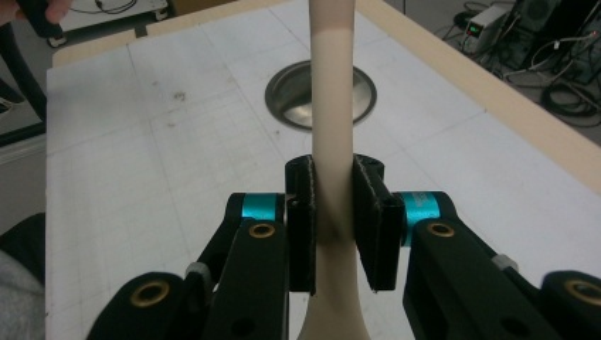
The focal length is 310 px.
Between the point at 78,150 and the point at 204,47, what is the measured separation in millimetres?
241

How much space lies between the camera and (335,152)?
0.285 ft

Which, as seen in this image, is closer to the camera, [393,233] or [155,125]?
[393,233]

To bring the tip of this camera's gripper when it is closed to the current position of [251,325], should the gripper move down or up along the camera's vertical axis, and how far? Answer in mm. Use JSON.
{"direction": "down", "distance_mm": 17}

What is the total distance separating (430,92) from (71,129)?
18.47 inches

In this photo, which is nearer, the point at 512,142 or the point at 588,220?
the point at 588,220

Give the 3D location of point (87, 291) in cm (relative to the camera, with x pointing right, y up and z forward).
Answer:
(-18.7, -10.7, 26.9)

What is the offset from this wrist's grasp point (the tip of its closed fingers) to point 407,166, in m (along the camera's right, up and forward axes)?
(0.108, 0.010, 0.224)

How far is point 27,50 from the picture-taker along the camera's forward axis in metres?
1.701

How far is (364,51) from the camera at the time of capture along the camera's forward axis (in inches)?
18.50

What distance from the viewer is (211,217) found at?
307mm

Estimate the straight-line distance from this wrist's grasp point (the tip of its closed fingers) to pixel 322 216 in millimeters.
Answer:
20

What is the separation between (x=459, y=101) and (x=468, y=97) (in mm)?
17

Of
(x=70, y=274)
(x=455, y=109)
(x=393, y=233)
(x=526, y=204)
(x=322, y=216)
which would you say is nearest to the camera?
(x=393, y=233)

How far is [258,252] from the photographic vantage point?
0.060m

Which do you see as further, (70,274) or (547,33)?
(547,33)

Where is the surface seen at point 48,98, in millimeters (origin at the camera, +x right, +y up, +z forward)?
(-356, 101, 433)

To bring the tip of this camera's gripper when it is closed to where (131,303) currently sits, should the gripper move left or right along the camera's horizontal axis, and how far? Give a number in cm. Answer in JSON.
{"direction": "left", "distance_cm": 3.7}

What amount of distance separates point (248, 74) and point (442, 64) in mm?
288

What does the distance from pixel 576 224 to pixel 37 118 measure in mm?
1726

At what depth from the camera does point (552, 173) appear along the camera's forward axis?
0.324m

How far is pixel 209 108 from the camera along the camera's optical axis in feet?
1.327

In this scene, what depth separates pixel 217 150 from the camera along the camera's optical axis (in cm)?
36.0

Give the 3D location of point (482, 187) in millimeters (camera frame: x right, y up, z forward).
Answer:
(188, -19, 316)

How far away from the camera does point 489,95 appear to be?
1.346ft

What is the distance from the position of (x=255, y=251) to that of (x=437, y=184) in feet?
0.988

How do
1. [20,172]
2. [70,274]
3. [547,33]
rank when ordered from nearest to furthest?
[70,274], [20,172], [547,33]
